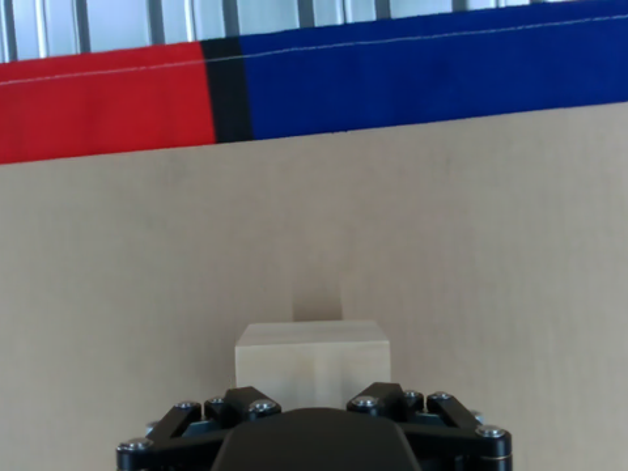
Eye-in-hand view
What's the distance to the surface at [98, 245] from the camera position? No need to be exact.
309 mm
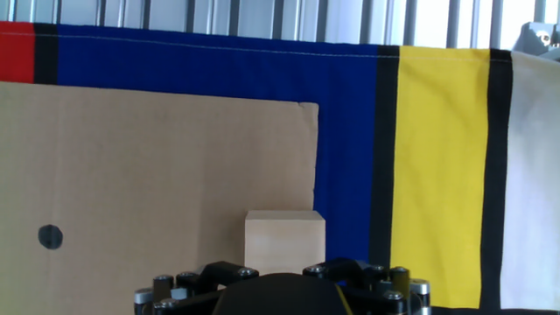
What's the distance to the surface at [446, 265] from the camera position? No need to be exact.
359 mm
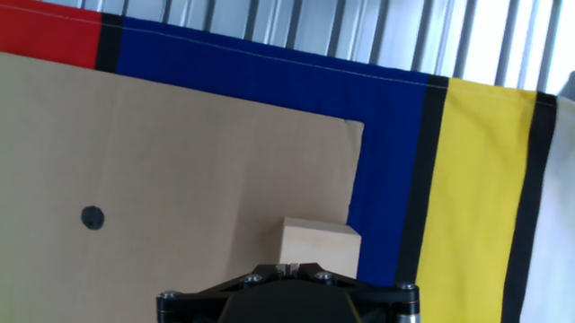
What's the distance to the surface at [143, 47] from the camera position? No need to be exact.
378 mm
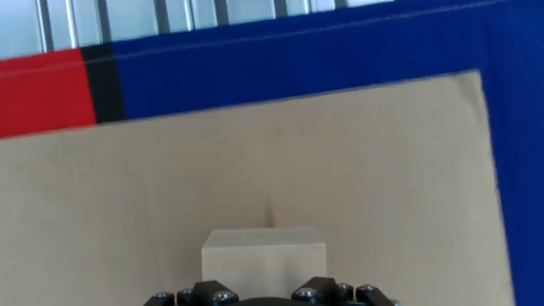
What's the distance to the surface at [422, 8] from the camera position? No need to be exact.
317 mm
